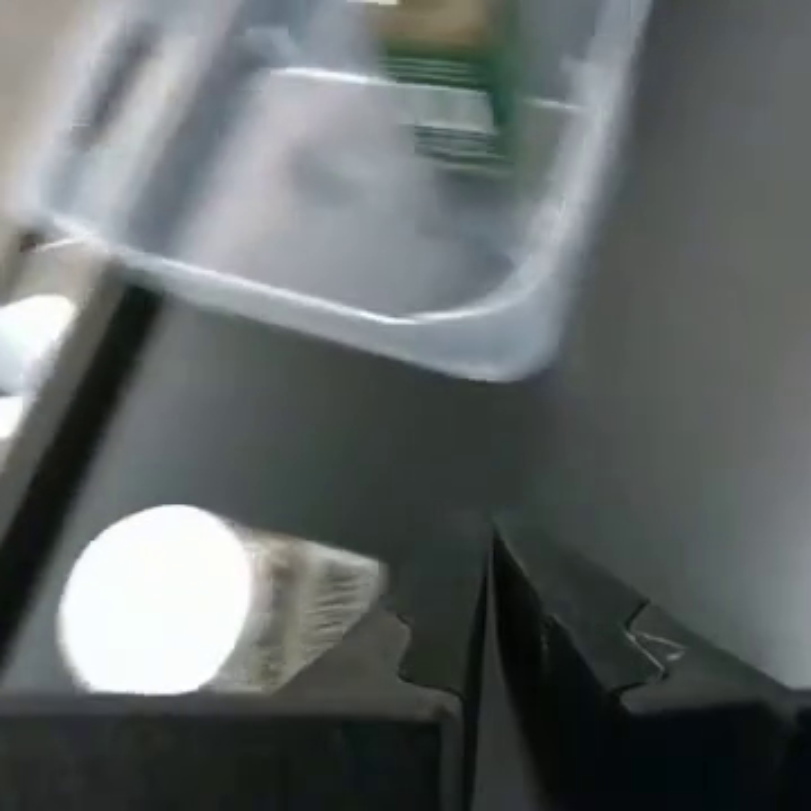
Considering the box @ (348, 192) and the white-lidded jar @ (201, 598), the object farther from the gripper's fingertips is the box.
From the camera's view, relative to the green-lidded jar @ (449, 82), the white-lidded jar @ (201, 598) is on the left.
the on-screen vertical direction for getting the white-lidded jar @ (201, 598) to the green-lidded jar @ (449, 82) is up
